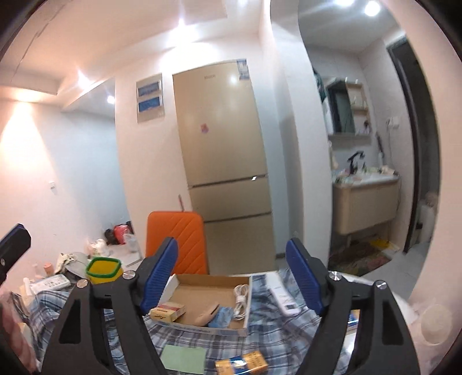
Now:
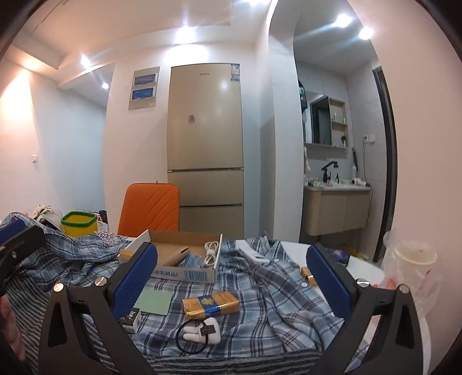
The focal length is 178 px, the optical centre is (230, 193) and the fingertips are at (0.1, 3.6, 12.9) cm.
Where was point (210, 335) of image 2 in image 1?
out of view
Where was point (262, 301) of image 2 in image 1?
[291, 356]
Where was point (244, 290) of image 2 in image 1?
[274, 343]
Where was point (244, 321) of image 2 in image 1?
out of view
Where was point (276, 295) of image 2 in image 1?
[303, 352]
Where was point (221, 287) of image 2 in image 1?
[252, 343]
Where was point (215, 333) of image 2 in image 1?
out of view
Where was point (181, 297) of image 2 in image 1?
[215, 355]
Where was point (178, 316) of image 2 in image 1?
[213, 373]
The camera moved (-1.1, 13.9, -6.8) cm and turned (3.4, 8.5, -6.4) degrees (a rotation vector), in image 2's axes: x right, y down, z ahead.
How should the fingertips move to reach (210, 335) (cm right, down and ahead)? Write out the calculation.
Match in image 1: out of view, so can't triangulate
Depth ~ 17.6 cm
Right of the camera ~ -2.6 cm
Down from the camera ~ 18.6 cm
Offset = (right, down, depth) - fingertips = (-2.6, 18.6, 17.6) - (0.1, 3.6, 12.9) = (-2.7, 15.0, 4.7) cm
Is that point where the fingertips would close? no
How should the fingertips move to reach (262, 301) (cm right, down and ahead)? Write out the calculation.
Match in image 1: (291, 356)
Lens distortion: too large to triangulate
Depth ~ 28.2 cm
Right of the camera ~ 6.0 cm
Down from the camera ~ 20.1 cm
Offset = (right, down, depth) - fingertips = (6.0, 20.1, 28.2) - (0.1, 3.6, 12.9) = (5.9, 16.5, 15.3) cm
Is that point where the fingertips would close? no
